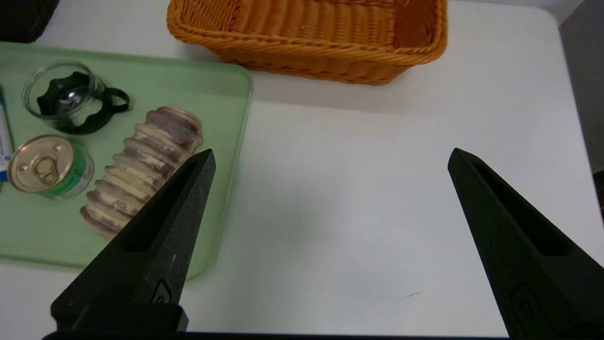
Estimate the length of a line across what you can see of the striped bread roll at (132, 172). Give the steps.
True size ~ 14.8 cm
Opposite edges: (87, 221), (189, 113)
Size in the image = sqrt((189 - 87)**2 + (221 - 113)**2) = 149 px
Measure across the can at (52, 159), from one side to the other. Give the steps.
True size ~ 6.6 cm
Opposite edges: (43, 196), (59, 136)
Size in the image = sqrt((59 - 43)**2 + (196 - 136)**2) = 62 px
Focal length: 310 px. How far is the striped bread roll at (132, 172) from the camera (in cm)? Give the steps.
Depth = focal length * true size / size in the image = 310 * 14.8 / 149 = 30.8 cm
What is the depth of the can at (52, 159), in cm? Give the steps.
Depth = focal length * true size / size in the image = 310 * 6.6 / 62 = 33.0 cm
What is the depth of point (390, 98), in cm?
38.6
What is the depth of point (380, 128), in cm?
37.0
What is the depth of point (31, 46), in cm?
40.4
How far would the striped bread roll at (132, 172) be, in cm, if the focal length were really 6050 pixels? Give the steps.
Depth = focal length * true size / size in the image = 6050 * 14.8 / 149 = 600.9 cm
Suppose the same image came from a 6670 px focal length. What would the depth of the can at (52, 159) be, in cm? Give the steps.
Depth = focal length * true size / size in the image = 6670 * 6.6 / 62 = 710.0 cm
